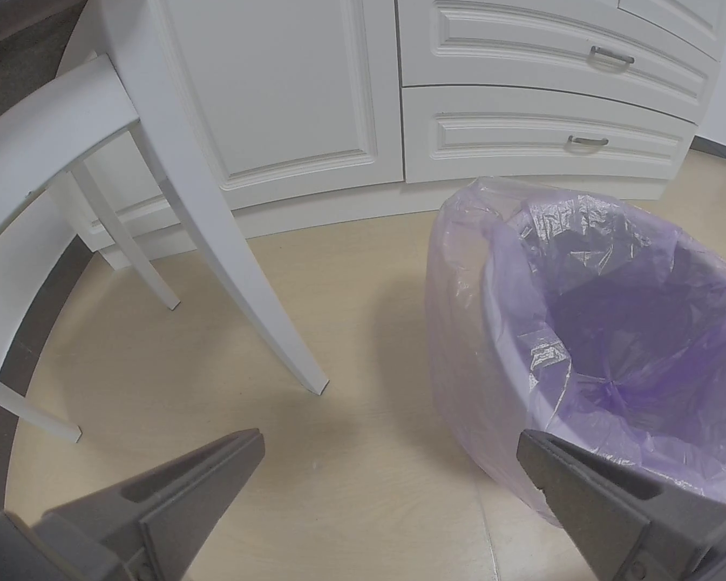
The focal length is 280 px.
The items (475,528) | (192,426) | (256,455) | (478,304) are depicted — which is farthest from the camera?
(192,426)

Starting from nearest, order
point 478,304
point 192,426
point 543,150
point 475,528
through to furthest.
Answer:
point 478,304 < point 475,528 < point 192,426 < point 543,150

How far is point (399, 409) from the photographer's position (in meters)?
0.335

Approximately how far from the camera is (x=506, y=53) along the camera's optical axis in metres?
0.332

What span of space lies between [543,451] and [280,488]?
1.091ft

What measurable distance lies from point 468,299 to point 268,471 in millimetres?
327

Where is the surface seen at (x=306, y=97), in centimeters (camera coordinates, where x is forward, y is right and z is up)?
(39.5, -9.5, 30.8)

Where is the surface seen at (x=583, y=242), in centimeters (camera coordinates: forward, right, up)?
(18.0, 17.3, 3.9)

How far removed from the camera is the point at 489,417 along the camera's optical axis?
13.0cm

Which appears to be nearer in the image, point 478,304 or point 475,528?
point 478,304

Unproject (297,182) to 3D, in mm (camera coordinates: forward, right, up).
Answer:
(512, -126, 205)

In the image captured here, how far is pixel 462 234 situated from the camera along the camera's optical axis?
0.547 ft

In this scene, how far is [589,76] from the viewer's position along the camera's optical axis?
33.5cm

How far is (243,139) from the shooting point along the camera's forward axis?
0.437 meters

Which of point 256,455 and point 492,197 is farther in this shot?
point 492,197

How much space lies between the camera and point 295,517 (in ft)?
0.872

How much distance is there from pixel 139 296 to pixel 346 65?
62.8 centimetres

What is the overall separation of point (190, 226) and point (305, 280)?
0.350 m

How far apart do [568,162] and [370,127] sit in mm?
432

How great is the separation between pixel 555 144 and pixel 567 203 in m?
0.434

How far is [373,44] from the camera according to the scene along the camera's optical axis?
13.17 inches

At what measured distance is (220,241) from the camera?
0.175m
